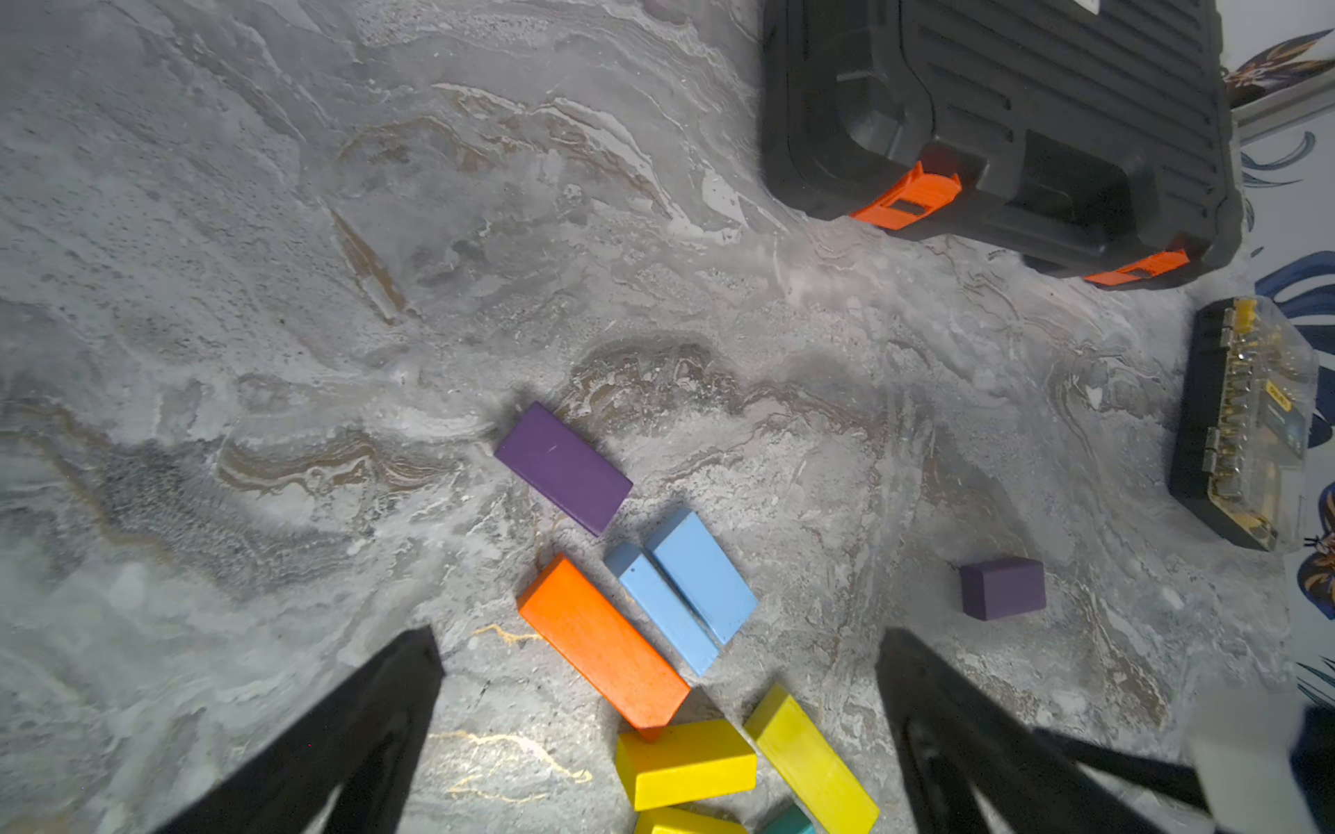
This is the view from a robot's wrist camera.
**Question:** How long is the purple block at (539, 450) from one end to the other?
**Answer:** Roughly 0.059 m at its longest.

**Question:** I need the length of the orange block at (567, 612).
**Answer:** That's around 0.090 m.

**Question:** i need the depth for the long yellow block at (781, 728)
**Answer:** Roughly 0.241 m.

